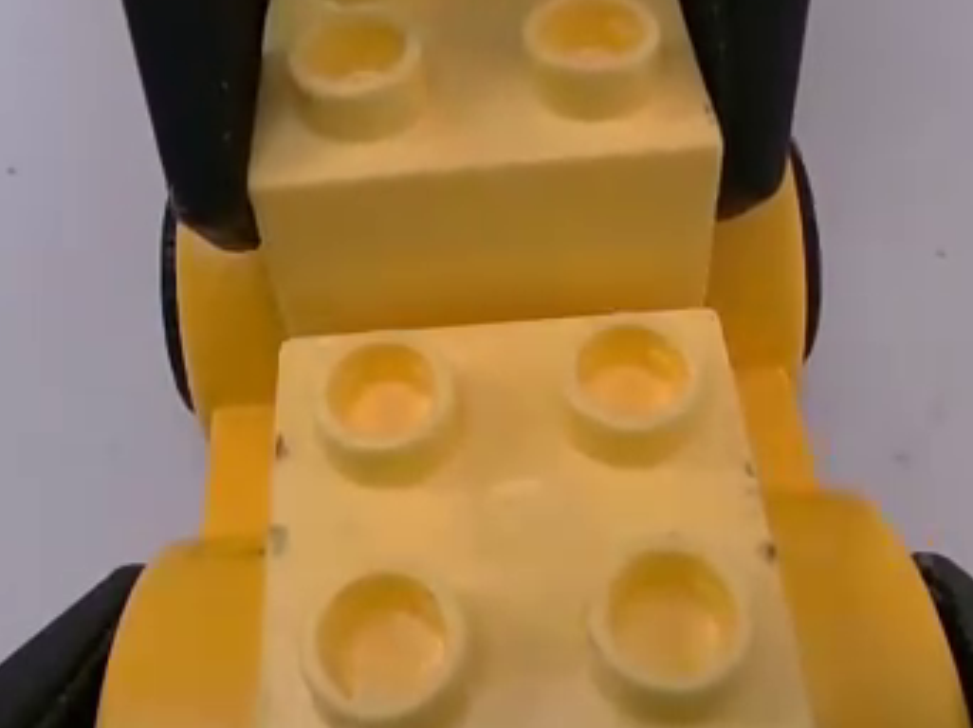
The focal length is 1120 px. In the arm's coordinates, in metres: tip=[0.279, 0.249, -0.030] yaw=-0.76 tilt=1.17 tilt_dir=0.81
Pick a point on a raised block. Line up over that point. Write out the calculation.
Raised block: pixel (490, 120)
Going straight down, the gripper lands at: (529, 626)
Error right in the picture ≈ -0.002 m
Error up in the picture ≈ 0.026 m
Picture right, in the arm's axes = (cos(yaw), sin(yaw)) = (cos(-0.76), sin(-0.76)) = (0.725, -0.689)
Picture up, in the arm's axes = (-sin(yaw), cos(yaw)) = (0.689, 0.725)
Move = error right * picture right + error up * picture up = -0.002 * (0.725, -0.689) + 0.026 * (0.689, 0.725) = (0.016, 0.020) m
Target = tip + move = (0.279, 0.249) + (0.016, 0.020) = (0.295, 0.269) m
Distance to move = sqrt(0.016^2 + 0.020^2) = 0.026 m
Lined up to begin with (within 0.02 m)? 0.026 >= 0.02, so no
